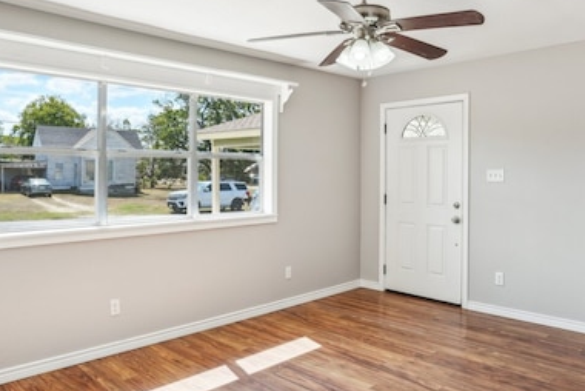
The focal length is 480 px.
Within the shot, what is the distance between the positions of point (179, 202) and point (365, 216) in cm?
235

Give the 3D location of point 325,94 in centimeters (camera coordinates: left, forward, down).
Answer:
(-36, 514, -109)

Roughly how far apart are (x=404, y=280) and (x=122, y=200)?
3.11 metres

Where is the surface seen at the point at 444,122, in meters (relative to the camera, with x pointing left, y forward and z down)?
(-1.55, 4.88, -0.75)

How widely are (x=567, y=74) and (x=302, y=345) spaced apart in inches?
124

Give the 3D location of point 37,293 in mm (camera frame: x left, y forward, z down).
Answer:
(1687, 3189, 645)

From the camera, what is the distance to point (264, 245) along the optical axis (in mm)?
4608

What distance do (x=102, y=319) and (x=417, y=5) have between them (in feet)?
10.2

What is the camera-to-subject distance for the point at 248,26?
3.51m

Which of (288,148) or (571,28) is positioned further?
(288,148)

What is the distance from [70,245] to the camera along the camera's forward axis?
333cm

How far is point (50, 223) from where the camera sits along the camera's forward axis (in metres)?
3.36

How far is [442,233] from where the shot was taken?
4.93 meters

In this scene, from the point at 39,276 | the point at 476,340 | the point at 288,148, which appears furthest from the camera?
the point at 288,148

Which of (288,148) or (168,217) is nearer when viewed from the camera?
(168,217)

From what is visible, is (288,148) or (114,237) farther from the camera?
(288,148)

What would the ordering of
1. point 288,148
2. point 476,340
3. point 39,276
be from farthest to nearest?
point 288,148 → point 476,340 → point 39,276

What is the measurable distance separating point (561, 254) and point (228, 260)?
2.89m

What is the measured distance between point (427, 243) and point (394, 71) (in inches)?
73.4

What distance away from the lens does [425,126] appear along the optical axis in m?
5.03

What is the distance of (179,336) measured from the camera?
12.9ft

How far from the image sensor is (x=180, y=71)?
12.8 feet

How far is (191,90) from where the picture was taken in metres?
3.97
